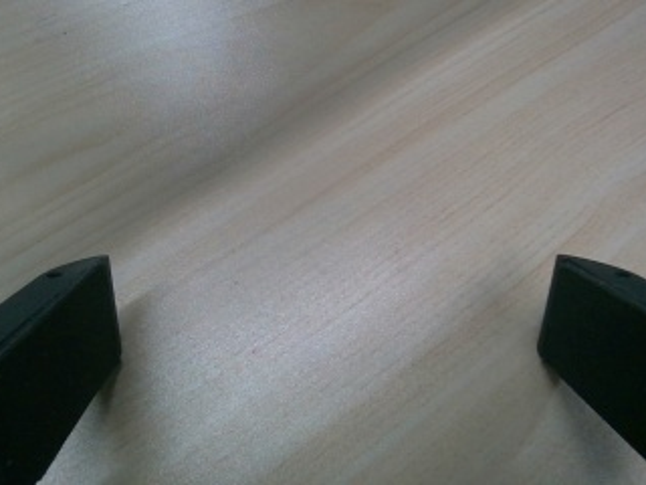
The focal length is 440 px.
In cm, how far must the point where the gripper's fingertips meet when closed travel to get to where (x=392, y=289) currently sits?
2.0

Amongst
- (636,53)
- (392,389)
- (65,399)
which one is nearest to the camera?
(65,399)

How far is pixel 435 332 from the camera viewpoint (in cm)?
11.4

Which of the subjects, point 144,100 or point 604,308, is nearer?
point 604,308

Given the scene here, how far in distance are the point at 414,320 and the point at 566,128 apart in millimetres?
86

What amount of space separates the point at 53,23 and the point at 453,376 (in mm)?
176

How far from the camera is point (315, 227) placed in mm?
124

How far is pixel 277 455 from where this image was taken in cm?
9.7

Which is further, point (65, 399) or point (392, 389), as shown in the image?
point (392, 389)

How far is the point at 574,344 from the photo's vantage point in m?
0.086

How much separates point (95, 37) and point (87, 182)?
0.204 feet

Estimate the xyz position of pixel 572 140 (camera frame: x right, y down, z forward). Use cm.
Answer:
(7.9, -3.2, 14.6)

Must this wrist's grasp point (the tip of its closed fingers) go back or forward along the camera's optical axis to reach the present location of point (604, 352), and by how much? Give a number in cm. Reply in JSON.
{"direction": "back", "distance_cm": 3.5}

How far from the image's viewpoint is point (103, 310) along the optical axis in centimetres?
8.1

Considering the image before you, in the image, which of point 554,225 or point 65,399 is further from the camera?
point 554,225

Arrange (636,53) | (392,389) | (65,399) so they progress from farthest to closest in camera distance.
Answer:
1. (636,53)
2. (392,389)
3. (65,399)

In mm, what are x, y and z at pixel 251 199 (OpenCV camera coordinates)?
(-21, -13, 126)

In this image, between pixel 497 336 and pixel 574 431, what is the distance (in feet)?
0.083

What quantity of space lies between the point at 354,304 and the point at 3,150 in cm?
11.5

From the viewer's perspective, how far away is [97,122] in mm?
132

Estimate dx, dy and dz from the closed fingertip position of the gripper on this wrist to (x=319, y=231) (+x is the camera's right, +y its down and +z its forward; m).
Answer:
(-0.001, -0.011, 0.009)

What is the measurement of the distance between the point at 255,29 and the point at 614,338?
14.2 cm

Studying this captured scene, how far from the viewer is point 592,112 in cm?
15.2

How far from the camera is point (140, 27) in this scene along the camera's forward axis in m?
0.152

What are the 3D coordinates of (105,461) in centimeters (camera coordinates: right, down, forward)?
(-4.2, 4.2, 8.1)

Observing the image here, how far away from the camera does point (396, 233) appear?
4.93 inches

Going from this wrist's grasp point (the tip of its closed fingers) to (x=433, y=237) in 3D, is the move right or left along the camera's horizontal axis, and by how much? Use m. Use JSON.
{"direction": "right", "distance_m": 0.031}
